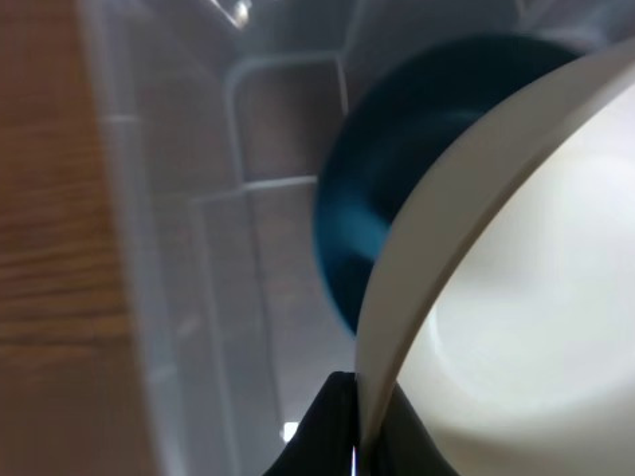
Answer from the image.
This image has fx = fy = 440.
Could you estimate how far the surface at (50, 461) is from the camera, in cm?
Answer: 27.0
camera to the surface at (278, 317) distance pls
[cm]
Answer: 26.9
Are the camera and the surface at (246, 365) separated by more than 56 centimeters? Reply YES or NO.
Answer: NO
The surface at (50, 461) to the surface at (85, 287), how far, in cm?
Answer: 10.8
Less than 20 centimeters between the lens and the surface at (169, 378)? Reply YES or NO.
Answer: NO
